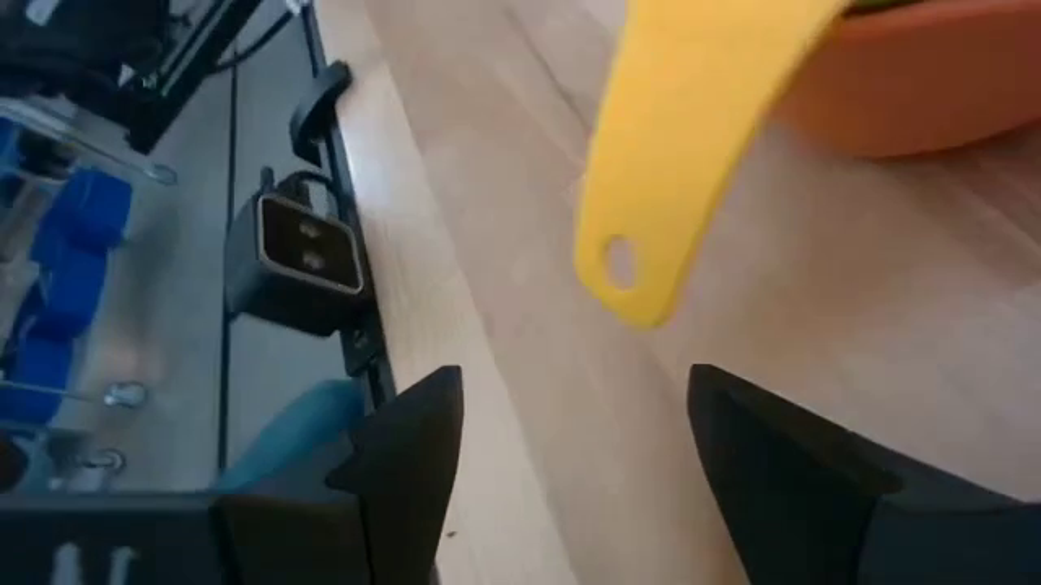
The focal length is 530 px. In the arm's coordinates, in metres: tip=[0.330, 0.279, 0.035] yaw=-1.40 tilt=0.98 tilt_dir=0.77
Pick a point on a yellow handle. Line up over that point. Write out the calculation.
Yellow handle: pixel (683, 155)
Going straight down, the gripper lands at: (653, 409)
Offset right in the picture ≈ 0.036 m
Offset up in the picture ≈ 0.031 m
Picture right, in the arm's axes = (cos(yaw), sin(yaw)) = (cos(-1.40), sin(-1.40)) = (0.170, -0.985)
Picture up, in the arm's axes = (-sin(yaw), cos(yaw)) = (0.985, 0.170)
Move = offset right × picture right + offset up × picture up = 0.036 × (0.170, -0.985) + 0.031 × (0.985, 0.170) = (0.037, -0.030) m
Goal = tip + move = (0.330, 0.279) + (0.037, -0.030) = (0.367, 0.249) m
Length of the move = √(0.037² + (-0.030)²) = 0.048 m
Lined up already (within 0.02 m)? 0.048 ≥ 0.02, so no
